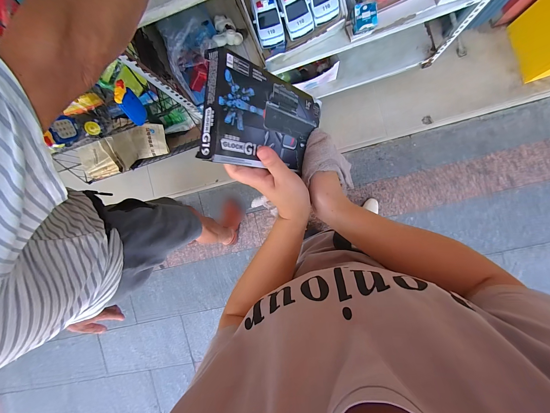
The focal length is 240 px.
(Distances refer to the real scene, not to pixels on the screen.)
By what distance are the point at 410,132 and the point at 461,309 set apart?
112.0 centimetres

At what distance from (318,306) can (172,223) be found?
1.965 feet

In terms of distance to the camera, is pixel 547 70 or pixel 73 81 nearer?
pixel 73 81

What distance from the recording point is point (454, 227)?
1.246 m

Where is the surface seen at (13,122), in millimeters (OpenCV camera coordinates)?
(-257, -82, 238)

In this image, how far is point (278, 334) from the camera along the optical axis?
221mm

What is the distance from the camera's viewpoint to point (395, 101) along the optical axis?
109.4cm

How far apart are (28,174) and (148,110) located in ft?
2.838

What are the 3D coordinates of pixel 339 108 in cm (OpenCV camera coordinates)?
(30.7, -46.4, 114.3)

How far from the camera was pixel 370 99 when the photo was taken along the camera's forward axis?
1.109 metres

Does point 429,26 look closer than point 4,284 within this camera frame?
No

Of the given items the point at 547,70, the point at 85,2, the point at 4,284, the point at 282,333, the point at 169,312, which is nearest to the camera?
the point at 282,333

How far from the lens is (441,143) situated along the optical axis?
1.241 meters

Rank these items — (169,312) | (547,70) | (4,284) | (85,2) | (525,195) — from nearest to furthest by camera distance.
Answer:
(85,2), (4,284), (547,70), (525,195), (169,312)

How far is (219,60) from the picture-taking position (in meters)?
0.233

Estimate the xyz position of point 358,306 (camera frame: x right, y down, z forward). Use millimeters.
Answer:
(80, 96, 233)

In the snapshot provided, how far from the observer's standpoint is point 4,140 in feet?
0.779

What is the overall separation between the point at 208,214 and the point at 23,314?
116.3cm

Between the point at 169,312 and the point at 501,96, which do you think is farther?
the point at 169,312

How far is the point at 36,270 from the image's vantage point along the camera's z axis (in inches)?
13.51

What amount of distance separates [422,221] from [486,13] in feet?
3.039

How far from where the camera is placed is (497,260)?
4.115 feet

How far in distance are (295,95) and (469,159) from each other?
1336 millimetres
